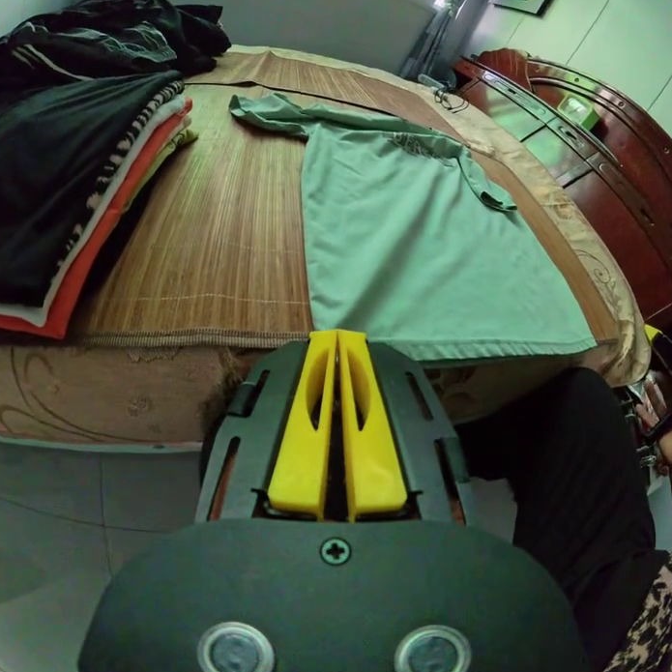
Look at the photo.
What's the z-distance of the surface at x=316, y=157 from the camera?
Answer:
41.0 cm.
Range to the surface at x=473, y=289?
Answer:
37.1 cm.
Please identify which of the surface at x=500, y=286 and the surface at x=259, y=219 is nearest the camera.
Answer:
The surface at x=259, y=219.
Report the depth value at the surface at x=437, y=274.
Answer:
36.1 cm.
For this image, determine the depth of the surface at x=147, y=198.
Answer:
29.0 cm.
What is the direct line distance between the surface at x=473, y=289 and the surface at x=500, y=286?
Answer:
7.5 cm.
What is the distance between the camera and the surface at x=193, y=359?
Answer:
22.9 cm.
